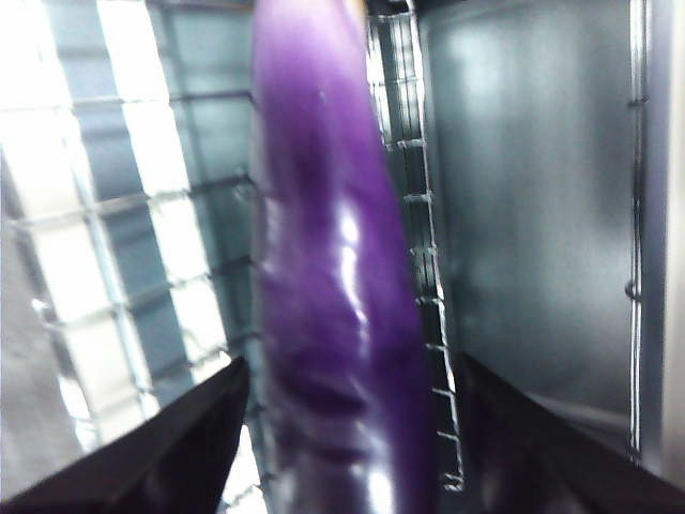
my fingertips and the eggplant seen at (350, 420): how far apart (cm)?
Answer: Around 1.3 centimeters, I'd say.
